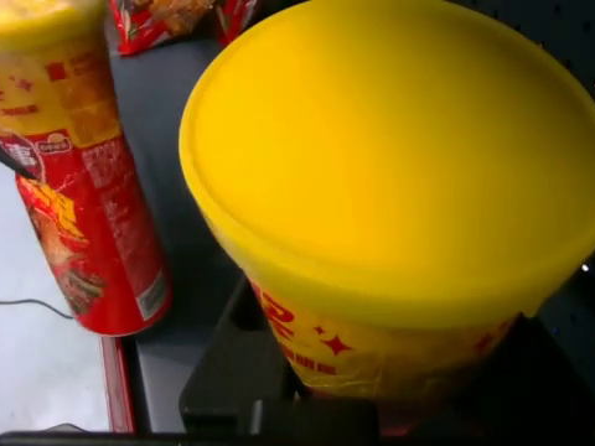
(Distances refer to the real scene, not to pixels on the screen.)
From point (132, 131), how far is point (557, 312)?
407mm

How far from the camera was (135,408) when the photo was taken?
25.3 centimetres

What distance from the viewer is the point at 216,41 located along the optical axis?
0.543 m

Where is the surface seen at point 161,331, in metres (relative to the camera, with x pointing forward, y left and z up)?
(0.283, 0.092, -0.074)

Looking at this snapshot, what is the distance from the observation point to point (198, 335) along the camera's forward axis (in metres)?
0.282

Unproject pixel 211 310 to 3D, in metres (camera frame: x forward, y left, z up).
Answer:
(0.294, 0.061, -0.063)

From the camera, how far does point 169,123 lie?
42.4cm

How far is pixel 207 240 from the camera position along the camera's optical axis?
331mm

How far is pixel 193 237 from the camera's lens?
334 mm

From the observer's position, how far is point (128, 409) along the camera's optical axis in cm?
25.3

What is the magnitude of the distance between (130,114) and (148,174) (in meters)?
0.093

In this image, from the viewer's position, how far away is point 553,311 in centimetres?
27.9

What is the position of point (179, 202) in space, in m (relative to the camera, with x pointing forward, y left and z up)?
(0.356, 0.101, 0.017)

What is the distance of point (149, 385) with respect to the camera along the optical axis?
0.260m
